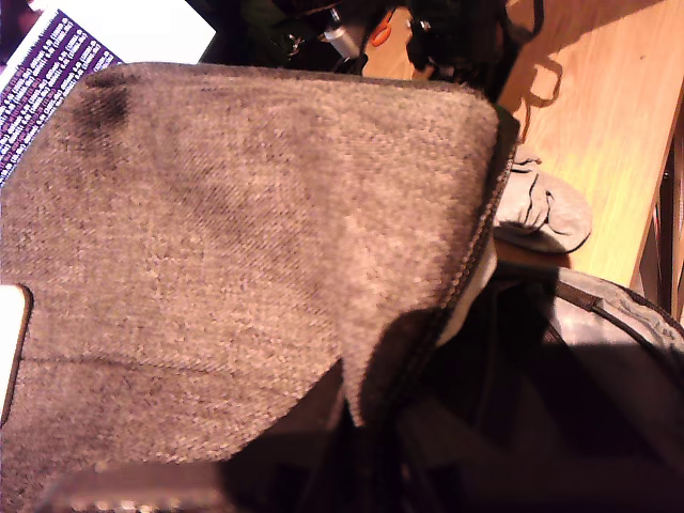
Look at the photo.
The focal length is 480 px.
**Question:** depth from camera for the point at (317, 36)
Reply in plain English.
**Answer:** The point at (317, 36) lies at roughly 663 millimeters from the camera.

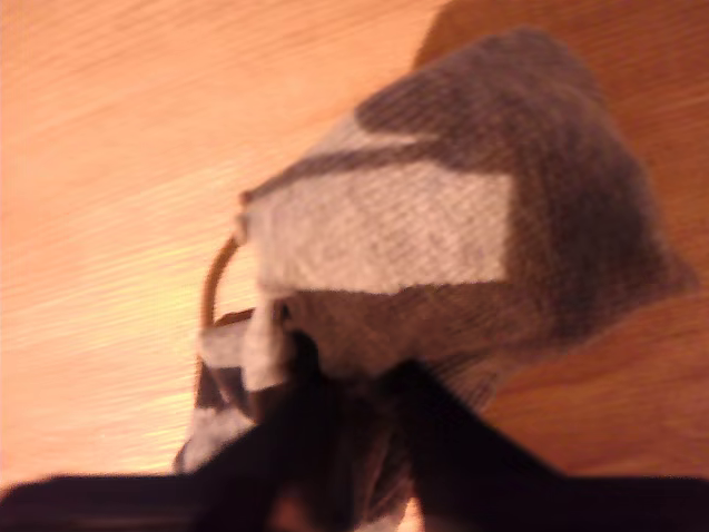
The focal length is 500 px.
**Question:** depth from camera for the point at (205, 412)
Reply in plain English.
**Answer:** The point at (205, 412) lies at roughly 136 millimeters from the camera.

